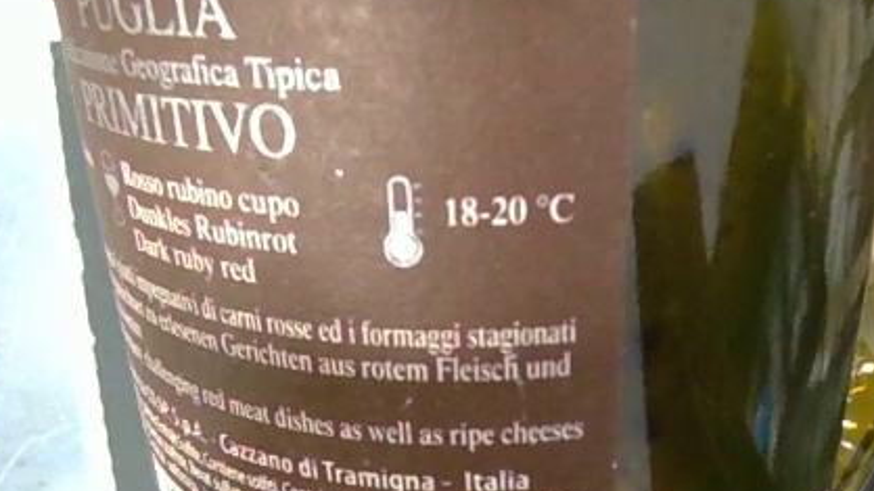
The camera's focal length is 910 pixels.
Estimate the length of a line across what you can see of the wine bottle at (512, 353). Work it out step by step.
True span ≈ 6.3 cm
Opposite edges: (130, 353), (852, 353)
Apparent span = 852 − 130 = 722 px
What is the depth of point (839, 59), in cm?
6.6
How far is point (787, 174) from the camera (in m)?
0.07
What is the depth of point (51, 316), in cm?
40.1
